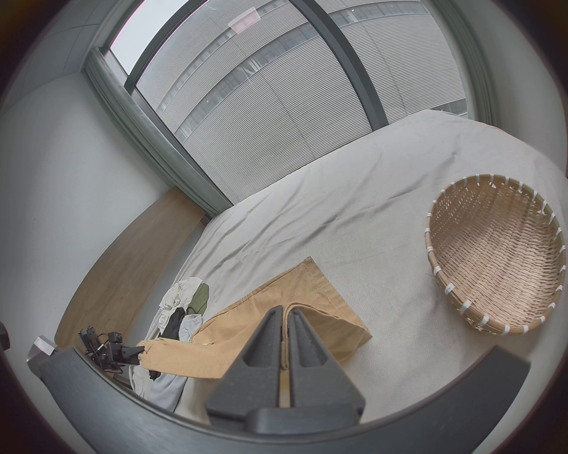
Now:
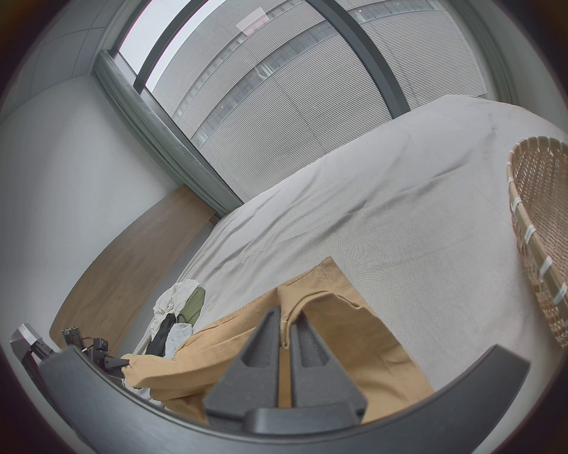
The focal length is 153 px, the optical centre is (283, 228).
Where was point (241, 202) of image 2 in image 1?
[231, 203]
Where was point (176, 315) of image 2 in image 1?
[184, 308]
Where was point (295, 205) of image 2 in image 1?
[283, 213]
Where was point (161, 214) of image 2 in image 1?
[155, 216]
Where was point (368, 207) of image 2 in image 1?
[338, 220]
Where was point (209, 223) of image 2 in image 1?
[200, 223]
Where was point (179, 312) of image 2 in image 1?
[188, 306]
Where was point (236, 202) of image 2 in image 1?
[225, 203]
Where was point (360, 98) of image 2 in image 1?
[343, 111]
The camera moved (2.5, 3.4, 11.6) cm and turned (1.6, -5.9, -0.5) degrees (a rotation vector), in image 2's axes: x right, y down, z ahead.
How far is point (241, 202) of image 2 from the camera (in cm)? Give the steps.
In image 1: (231, 203)
Lens distortion: small
Corrected for the turn = (231, 203) rotated by (-1.6, 5.9, 0.5) degrees = (248, 208)
Parallax in x = 248 − 241 = 7 px, too small to triangulate
Depth by eye ≈ 133.4 cm
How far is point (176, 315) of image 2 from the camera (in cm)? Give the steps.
In image 1: (184, 308)
Lens distortion: too large to triangulate
Depth by eye ≈ 41.3 cm
